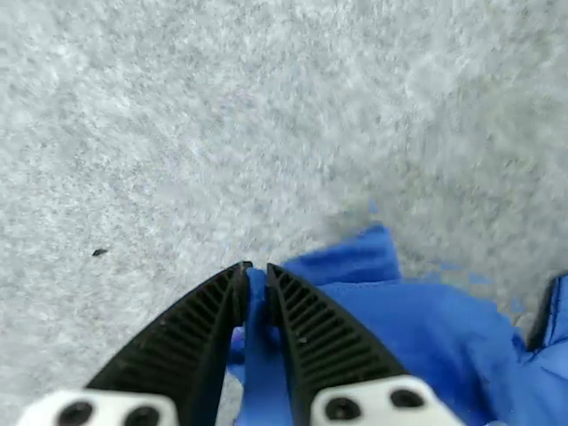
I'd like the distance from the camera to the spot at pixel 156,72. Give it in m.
approximately 0.170 m
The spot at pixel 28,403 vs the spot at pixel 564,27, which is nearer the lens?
the spot at pixel 564,27
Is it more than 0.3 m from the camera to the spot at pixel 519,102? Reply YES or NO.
NO
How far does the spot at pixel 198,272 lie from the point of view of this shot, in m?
approximately 0.203 m
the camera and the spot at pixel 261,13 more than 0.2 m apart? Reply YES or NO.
NO
